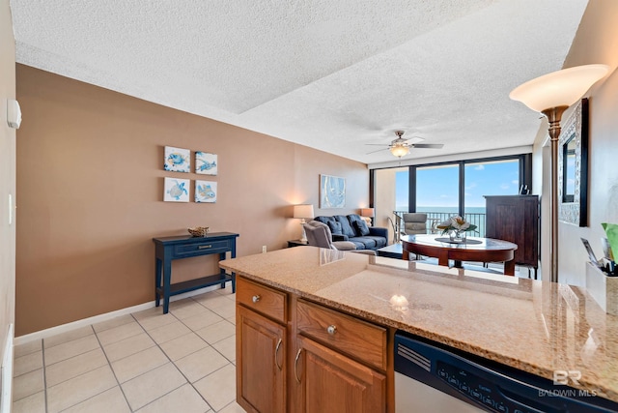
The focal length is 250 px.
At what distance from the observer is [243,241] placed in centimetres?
392

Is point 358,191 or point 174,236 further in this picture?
point 358,191

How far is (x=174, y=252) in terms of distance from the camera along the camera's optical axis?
277cm

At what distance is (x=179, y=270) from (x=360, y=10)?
324cm

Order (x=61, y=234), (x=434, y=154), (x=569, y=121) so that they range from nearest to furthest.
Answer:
(x=569, y=121), (x=61, y=234), (x=434, y=154)

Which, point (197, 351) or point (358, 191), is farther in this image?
point (358, 191)

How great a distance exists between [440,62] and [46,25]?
9.13 feet

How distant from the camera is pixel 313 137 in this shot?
4.52m

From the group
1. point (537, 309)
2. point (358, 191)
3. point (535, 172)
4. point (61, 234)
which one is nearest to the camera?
point (537, 309)

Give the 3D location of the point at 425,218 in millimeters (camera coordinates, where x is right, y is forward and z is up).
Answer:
(2641, 5621, -263)

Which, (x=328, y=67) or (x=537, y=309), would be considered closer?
(x=537, y=309)

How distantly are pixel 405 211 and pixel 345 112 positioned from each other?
4.37 m

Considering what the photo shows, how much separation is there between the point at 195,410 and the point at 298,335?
1060 mm

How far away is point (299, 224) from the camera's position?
4.96 meters

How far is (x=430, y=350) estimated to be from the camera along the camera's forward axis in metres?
0.69

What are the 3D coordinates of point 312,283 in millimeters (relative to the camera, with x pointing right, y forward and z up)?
(15, 1086, -339)

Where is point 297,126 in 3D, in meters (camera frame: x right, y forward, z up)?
(-0.17, 3.85, 1.25)

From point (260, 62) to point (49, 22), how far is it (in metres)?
1.27

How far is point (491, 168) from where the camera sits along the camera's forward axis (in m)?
5.65

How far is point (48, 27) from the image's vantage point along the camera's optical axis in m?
1.55

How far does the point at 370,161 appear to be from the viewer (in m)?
6.65

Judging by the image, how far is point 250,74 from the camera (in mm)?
2051

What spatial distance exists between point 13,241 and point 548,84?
10.5 ft
